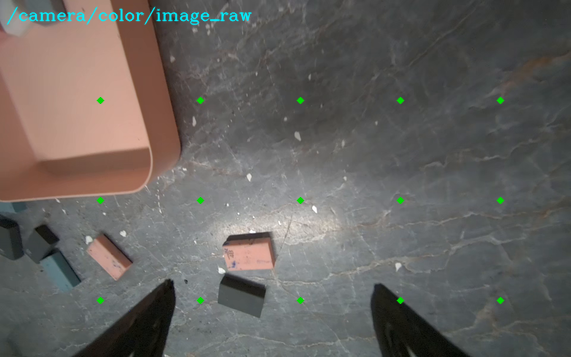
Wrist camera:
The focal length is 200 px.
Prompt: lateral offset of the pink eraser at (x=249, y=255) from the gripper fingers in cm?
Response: 2.5 cm to the left

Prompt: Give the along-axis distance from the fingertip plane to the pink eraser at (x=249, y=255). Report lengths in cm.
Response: 6.9 cm

